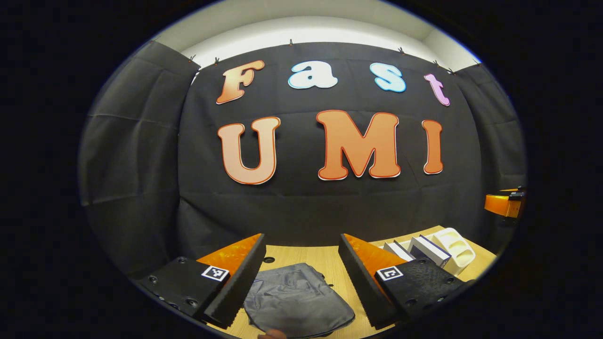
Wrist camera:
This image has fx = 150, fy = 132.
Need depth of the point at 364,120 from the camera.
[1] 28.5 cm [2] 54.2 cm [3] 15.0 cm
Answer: [2] 54.2 cm
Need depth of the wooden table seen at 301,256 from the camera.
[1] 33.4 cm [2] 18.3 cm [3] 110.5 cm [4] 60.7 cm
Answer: [4] 60.7 cm
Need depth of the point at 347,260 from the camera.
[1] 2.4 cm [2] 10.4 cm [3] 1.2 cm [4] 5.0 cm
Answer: [2] 10.4 cm
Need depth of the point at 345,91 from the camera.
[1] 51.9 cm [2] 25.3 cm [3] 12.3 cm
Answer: [1] 51.9 cm
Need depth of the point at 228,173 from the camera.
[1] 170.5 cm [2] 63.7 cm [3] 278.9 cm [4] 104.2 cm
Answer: [2] 63.7 cm
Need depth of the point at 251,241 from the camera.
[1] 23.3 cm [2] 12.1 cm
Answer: [2] 12.1 cm
